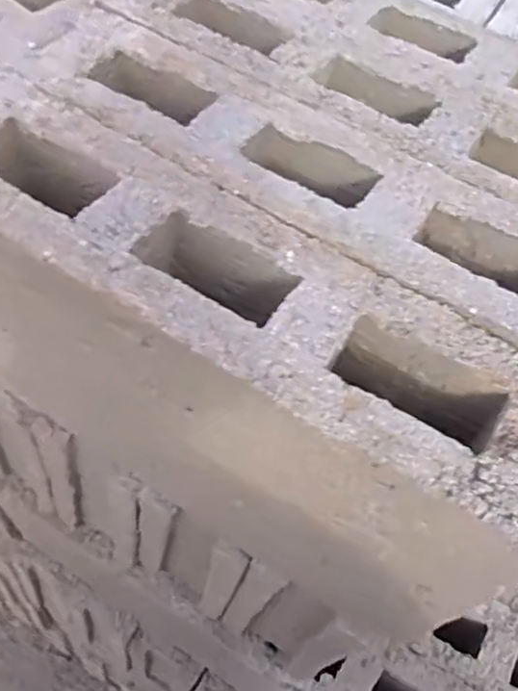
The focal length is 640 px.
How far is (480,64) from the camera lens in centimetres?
47.7

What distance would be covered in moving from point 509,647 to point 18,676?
1048 mm

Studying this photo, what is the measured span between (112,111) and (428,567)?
1.021ft

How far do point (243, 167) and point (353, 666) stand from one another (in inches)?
19.11

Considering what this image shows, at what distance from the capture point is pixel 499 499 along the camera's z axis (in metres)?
0.276

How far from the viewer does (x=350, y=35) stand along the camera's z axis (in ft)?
1.569

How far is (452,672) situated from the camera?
618mm

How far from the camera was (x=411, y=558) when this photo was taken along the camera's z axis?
326mm

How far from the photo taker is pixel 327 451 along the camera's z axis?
0.293 m

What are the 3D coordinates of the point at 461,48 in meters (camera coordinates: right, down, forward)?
(0.152, -0.223, 0.494)

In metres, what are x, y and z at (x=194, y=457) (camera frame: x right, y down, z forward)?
(-0.040, 0.069, 0.390)

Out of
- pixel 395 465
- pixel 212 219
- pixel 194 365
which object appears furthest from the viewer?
pixel 212 219

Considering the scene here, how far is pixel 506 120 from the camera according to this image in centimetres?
44.0

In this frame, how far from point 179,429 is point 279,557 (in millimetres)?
129

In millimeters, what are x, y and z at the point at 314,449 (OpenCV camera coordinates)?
(26, 49, 297)

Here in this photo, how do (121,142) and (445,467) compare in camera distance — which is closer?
(445,467)

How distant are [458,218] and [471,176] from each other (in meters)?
0.038

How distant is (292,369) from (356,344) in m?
0.065

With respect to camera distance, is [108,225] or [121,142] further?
[121,142]

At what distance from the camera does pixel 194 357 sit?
0.300 meters

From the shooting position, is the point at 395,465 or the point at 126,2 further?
the point at 126,2

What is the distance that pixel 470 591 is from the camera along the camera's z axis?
12.44 inches

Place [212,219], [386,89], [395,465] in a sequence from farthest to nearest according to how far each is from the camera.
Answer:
[386,89], [212,219], [395,465]
